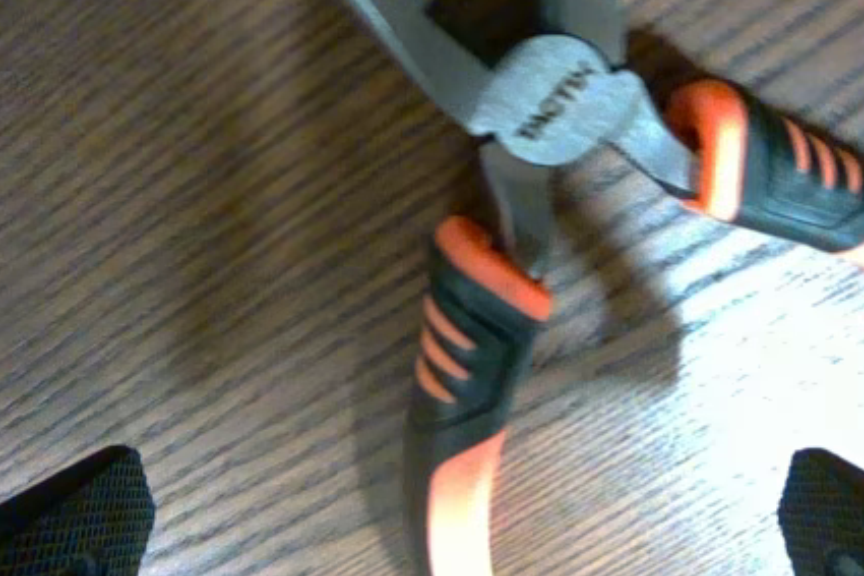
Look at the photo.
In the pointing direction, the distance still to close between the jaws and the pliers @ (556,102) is 1 cm.
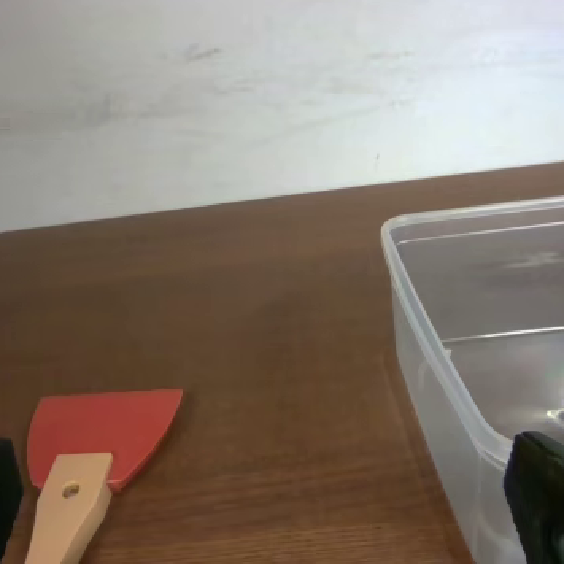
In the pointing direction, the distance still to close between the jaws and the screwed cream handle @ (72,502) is 12 cm.
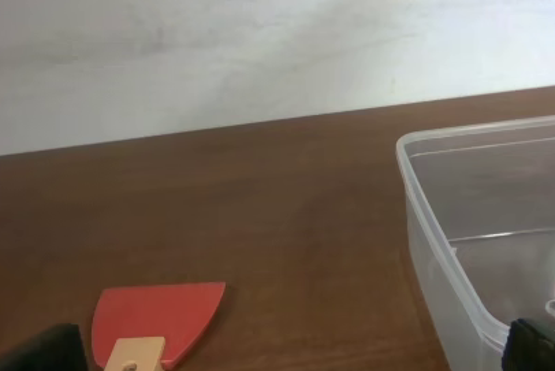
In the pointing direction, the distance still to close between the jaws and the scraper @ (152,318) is 17 cm.
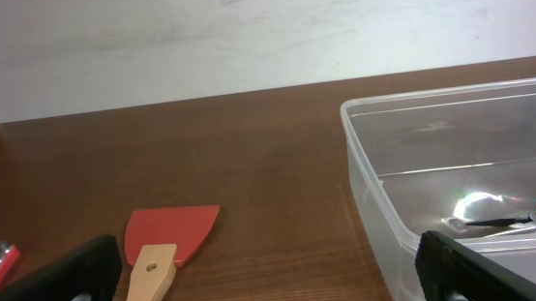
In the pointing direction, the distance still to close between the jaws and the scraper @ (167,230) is 17 cm.
